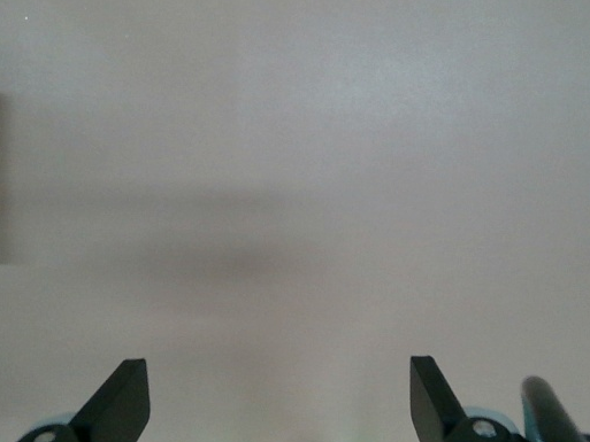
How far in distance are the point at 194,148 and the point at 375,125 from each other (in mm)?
259

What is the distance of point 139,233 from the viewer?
0.667 metres

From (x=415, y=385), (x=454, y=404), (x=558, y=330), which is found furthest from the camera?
(x=558, y=330)

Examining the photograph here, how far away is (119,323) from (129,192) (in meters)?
0.207

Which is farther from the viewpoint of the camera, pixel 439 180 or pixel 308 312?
pixel 308 312

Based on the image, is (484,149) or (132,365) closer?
(132,365)

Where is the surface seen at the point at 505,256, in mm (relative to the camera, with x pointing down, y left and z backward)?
(53, -315, -656)

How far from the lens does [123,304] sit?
692 mm

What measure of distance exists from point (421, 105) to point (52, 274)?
60.2 cm

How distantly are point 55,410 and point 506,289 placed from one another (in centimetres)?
73.5

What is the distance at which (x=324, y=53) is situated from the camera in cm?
60.3

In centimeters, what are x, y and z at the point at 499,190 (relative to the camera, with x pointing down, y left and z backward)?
(-4.5, -29.8, -63.5)

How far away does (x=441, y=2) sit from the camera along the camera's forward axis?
58.4cm

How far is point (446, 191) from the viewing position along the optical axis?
0.638m

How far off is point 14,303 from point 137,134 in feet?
1.083

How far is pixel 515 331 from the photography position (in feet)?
2.232

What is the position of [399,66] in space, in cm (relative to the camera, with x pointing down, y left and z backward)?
(-21.6, -14.5, -60.4)

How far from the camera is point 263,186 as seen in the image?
25.42 inches

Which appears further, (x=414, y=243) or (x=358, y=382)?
(x=358, y=382)

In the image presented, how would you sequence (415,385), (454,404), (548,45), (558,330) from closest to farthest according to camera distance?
(454,404)
(415,385)
(548,45)
(558,330)

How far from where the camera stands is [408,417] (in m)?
0.717

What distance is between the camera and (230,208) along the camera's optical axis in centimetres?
65.4

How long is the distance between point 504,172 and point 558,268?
0.563 feet
